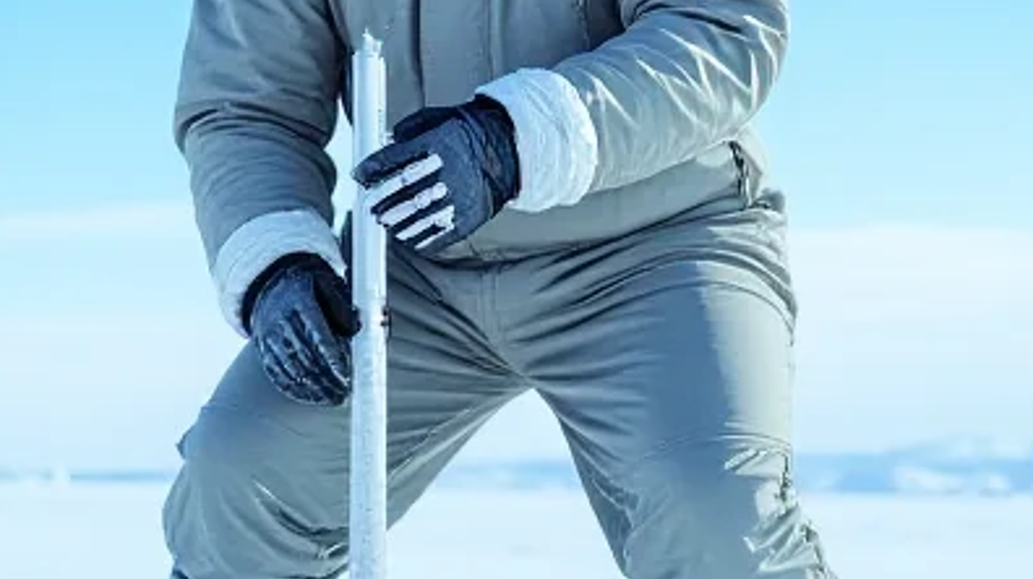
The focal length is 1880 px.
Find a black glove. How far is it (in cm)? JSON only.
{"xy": [442, 173], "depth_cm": 196.9}
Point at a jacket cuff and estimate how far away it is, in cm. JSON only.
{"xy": [549, 136], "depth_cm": 201.0}
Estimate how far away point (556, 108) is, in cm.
201.2
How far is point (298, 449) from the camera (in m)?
2.262
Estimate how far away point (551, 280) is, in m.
2.295
